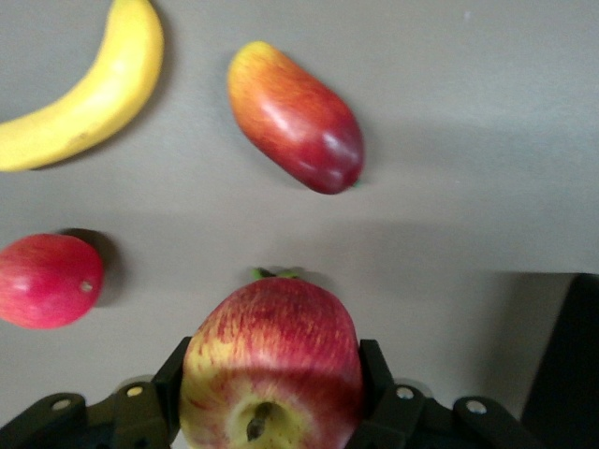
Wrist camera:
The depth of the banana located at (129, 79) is 0.256 metres.
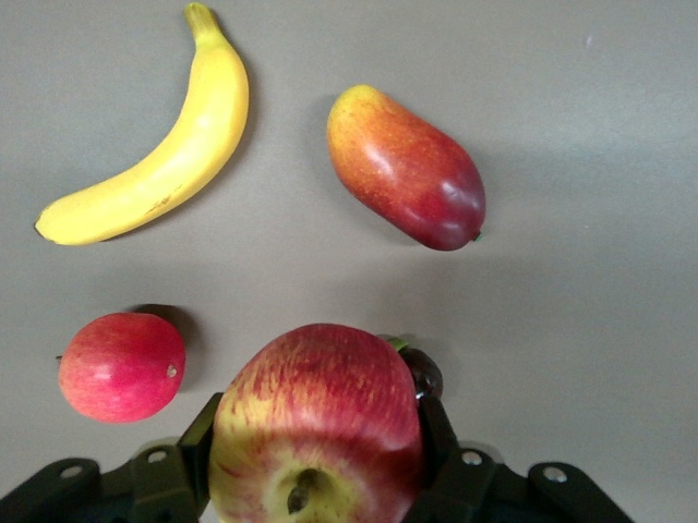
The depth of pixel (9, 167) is 0.307 metres.
